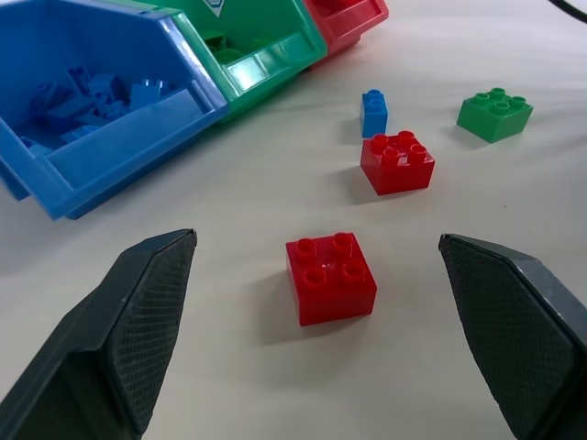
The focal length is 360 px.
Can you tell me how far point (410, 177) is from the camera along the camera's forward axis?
208 millimetres

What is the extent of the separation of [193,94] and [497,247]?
0.655ft

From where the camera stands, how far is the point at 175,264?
0.086 metres

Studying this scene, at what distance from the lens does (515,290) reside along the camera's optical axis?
0.071m

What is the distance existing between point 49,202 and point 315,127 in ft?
0.570

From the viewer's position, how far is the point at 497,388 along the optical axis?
0.246 feet

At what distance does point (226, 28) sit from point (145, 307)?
1.126ft

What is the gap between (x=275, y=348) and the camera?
0.472 feet

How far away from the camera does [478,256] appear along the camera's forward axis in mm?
84

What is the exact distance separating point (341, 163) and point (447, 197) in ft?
0.221

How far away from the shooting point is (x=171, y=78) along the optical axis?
0.789ft

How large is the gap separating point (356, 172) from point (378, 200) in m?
0.028

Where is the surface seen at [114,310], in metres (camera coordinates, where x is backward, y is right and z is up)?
(-0.062, -0.031, -0.015)

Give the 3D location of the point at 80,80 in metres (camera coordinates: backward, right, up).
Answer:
(-0.273, -0.162, 0.108)

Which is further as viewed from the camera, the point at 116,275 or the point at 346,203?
the point at 346,203

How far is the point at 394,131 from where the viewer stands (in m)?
0.257

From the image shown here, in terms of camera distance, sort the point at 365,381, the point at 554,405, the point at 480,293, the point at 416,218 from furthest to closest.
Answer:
the point at 416,218 > the point at 365,381 > the point at 480,293 > the point at 554,405

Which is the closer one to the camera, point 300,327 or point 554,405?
point 554,405

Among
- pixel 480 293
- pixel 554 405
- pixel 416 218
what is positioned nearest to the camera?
pixel 554 405

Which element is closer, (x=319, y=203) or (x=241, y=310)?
(x=241, y=310)

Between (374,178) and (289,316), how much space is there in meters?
0.102

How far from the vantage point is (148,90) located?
0.234 meters

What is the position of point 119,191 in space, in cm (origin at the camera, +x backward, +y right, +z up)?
(-22.5, -10.8, 1.9)
